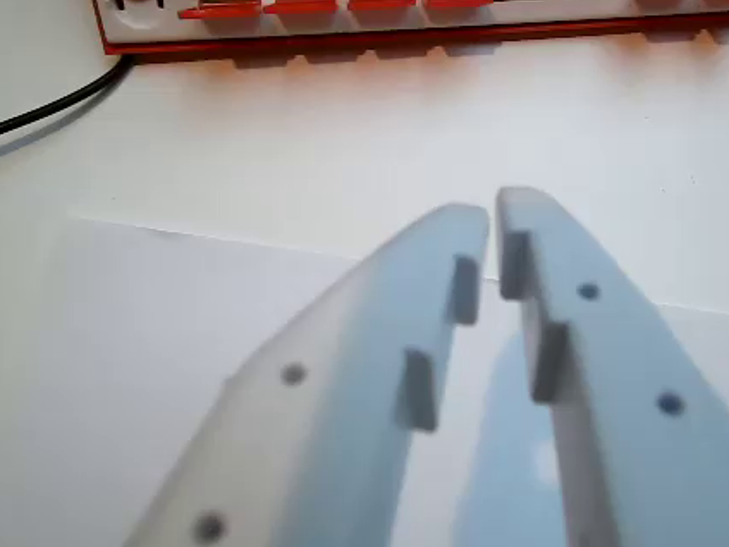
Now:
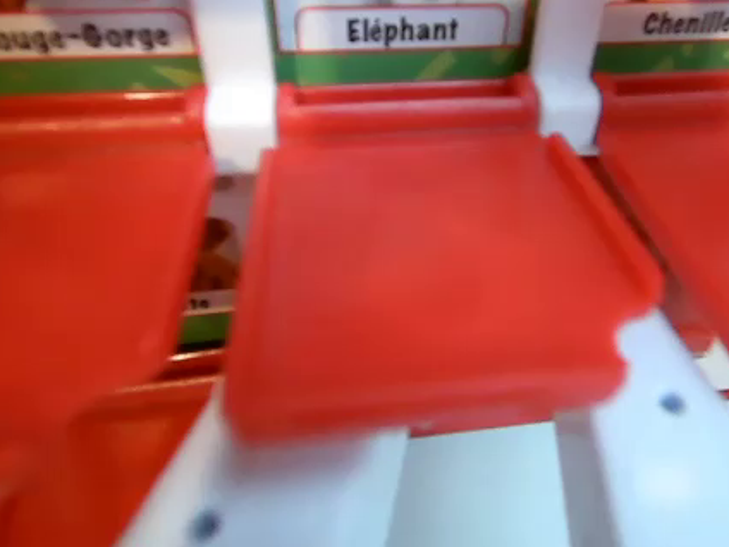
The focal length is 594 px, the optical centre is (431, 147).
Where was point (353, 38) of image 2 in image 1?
out of view
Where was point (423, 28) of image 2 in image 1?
out of view
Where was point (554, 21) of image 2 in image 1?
out of view
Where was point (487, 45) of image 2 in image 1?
out of view
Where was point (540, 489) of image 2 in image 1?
[502, 66]
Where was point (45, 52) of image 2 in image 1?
out of view
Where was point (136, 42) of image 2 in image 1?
out of view
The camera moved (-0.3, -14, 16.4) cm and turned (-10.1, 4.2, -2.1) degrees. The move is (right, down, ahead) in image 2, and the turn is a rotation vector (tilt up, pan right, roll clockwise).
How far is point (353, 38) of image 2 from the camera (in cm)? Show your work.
Match in image 1: out of view, so can't triangulate
Depth by eye ≈ 6.0 cm
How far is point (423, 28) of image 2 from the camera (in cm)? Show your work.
Match in image 1: out of view, so can't triangulate
Depth by eye ≈ 6.0 cm
